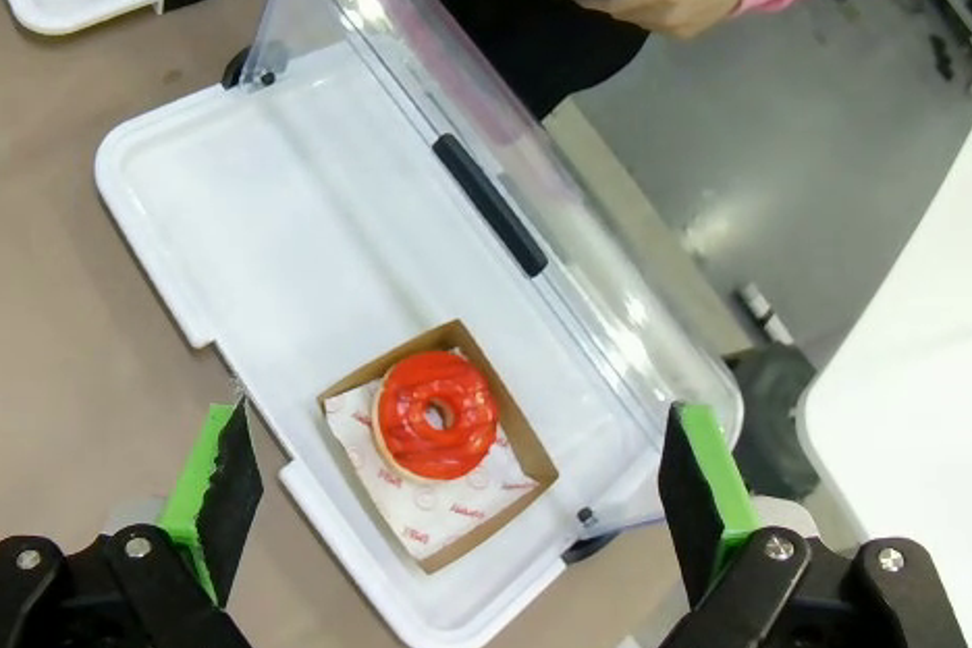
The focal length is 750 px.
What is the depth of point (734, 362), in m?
1.507
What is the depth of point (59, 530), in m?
0.415
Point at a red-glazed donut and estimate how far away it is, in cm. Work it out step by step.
Location: (439, 383)
Edges: (436, 352), (436, 478)
Apparent size = 478 - 352 = 126 px
Physical size ≈ 9.1 cm
Depth = focal length × physical size / apparent size = 750 × 9.1 / 126 = 54.2 cm
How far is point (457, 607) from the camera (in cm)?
47.7
